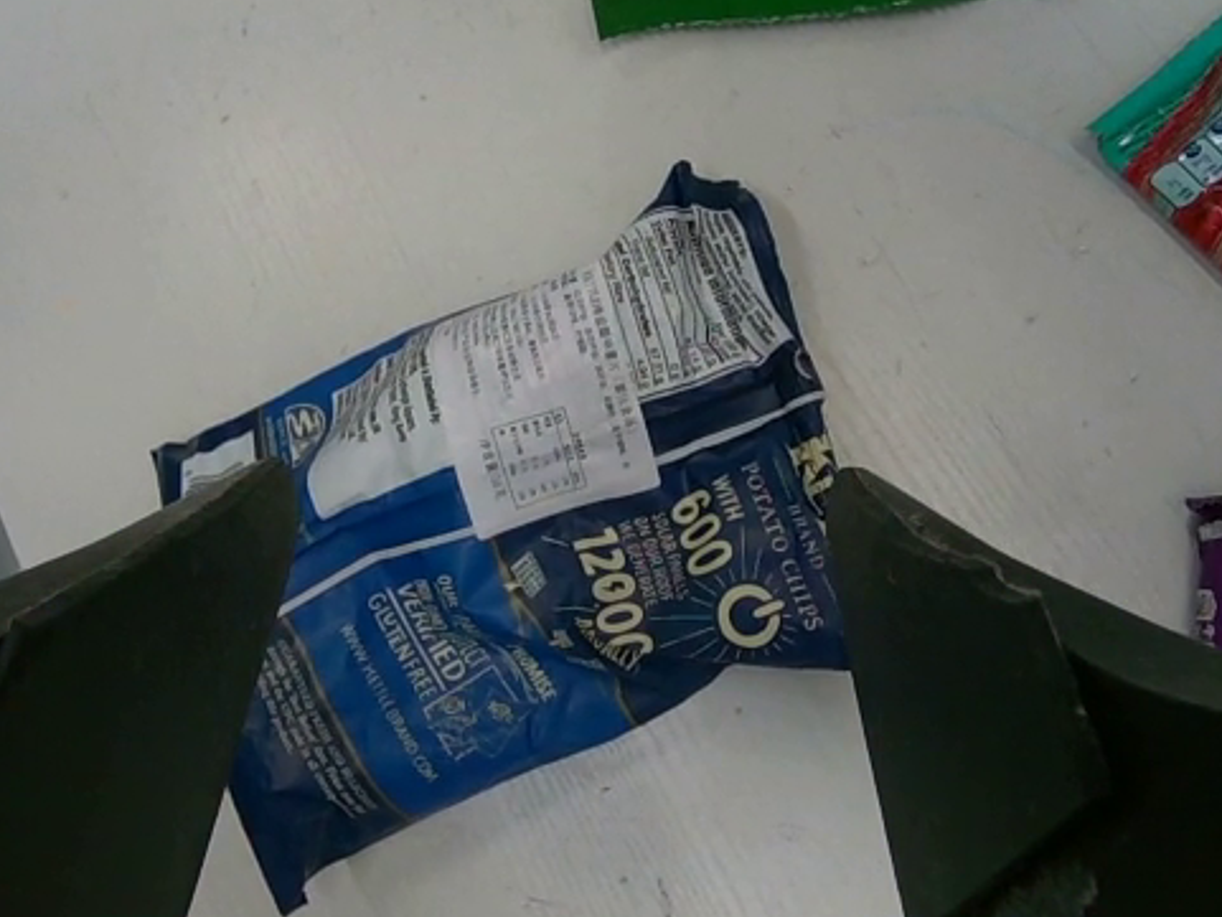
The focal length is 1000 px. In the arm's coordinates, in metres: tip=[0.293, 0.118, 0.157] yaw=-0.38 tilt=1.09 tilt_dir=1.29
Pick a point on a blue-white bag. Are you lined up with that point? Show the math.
Blue-white bag: pixel (562, 486)
Spot straight below the gripper: (658, 527)
Error right in the image ~ -0.024 m
Error up in the image ~ 0.010 m
Image right, in the arm's axes = (cos(yaw), sin(yaw)) = (cos(-0.38), sin(-0.38)) = (0.929, -0.371)
Image up, in the arm's axes = (-sin(yaw), cos(yaw)) = (0.371, 0.929)
Move = error right * image right + error up * image up = -0.024 * (0.929, -0.371) + 0.010 * (0.371, 0.929) = (-0.019, 0.018) m
Target = tip + move = (0.293, 0.118) + (-0.019, 0.018) = (0.274, 0.136) m
Distance to move = sqrt((-0.019)**2 + 0.018**2) = 0.026 m
Lined up (within 0.02 m)? 0.026 >= 0.02, so no
